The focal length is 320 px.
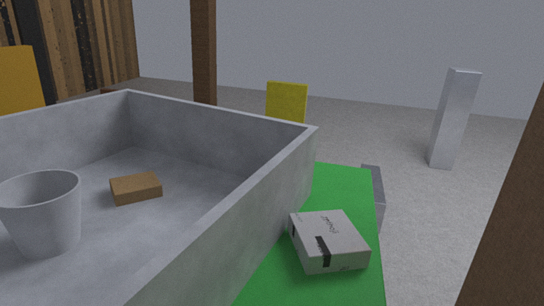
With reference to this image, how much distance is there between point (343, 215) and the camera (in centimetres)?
44.3

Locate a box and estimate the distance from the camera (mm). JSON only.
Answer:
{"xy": [135, 188], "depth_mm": 484}

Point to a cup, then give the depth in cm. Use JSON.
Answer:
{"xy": [44, 220], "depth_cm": 34.4}

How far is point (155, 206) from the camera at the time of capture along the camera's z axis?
1.571 ft

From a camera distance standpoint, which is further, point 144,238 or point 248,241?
point 144,238

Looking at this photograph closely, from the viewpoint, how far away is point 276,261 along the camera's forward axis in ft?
1.292

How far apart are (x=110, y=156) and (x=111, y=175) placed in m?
0.079

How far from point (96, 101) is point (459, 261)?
1842 mm

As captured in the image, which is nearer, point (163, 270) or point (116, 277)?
point (163, 270)

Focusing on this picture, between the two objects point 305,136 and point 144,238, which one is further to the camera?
point 305,136

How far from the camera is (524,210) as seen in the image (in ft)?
1.754

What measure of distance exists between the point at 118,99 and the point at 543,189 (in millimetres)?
737

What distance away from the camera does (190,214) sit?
46.6 centimetres

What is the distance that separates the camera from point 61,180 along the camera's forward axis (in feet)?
1.327

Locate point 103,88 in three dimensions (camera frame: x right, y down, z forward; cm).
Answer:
(-129.1, -49.1, 247.1)

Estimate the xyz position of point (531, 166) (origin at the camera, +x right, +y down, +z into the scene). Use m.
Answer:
(0.429, 0.022, 0.533)

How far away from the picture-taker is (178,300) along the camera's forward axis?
0.237 meters

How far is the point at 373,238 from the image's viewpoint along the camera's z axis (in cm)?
44.6

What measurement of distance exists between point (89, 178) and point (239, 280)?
354 millimetres
